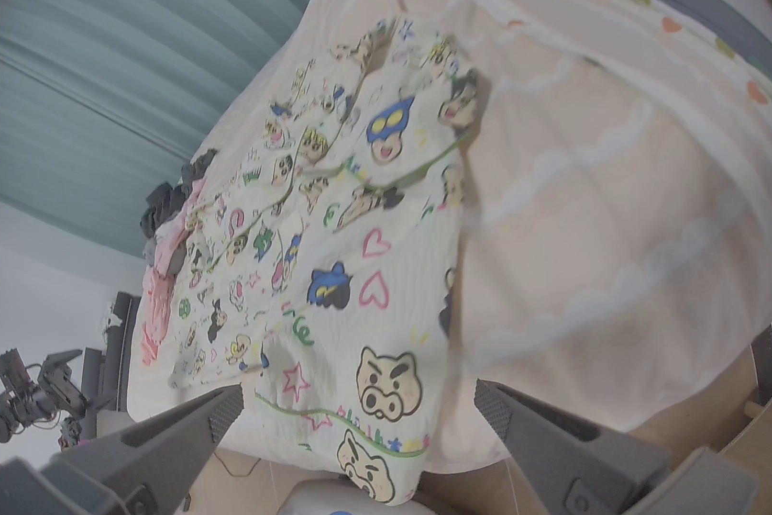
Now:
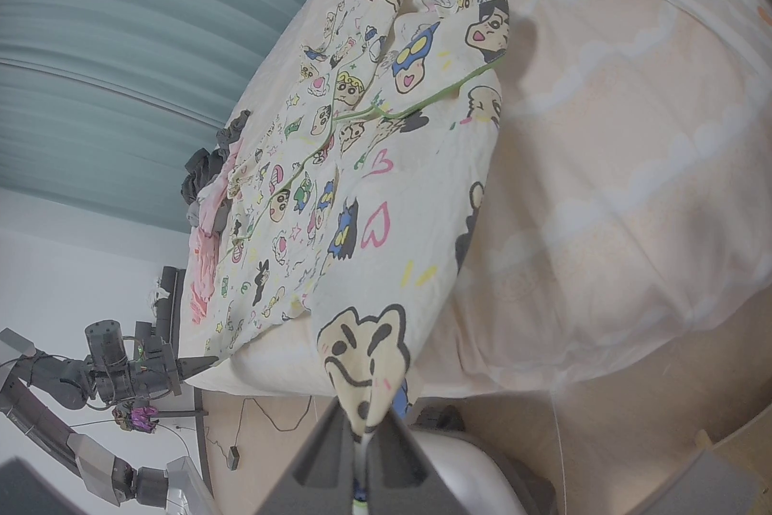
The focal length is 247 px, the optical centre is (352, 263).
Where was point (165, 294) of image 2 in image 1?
[118, 321]
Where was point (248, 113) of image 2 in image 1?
[215, 152]
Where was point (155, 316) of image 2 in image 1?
[105, 343]
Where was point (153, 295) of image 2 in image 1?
[105, 321]
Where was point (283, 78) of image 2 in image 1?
[251, 124]
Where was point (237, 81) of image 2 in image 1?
[210, 114]
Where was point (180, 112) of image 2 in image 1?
[150, 137]
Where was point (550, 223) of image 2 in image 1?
[478, 347]
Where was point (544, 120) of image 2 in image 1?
[486, 234]
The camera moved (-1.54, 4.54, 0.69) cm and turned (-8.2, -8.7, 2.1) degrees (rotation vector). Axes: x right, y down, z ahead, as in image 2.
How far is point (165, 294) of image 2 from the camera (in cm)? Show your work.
Same point in image 1: (118, 321)
Lens distortion: too large to triangulate
Depth by eye ≈ 218.9 cm
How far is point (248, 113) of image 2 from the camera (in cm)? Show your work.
Same point in image 1: (215, 152)
Lens distortion: too large to triangulate
Depth by eye ≈ 76.0 cm
